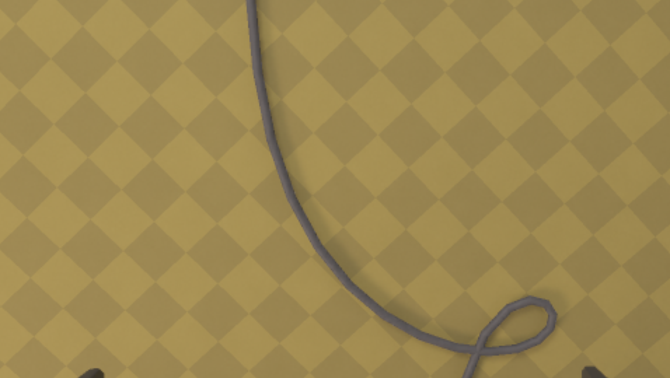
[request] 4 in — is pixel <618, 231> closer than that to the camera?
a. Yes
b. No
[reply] b.
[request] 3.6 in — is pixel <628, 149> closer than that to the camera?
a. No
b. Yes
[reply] a.
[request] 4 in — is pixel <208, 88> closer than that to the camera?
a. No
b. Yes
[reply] a.
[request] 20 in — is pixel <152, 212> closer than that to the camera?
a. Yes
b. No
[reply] a.
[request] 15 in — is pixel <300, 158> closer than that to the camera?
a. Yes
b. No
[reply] a.
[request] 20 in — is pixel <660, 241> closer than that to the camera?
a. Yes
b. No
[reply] a.
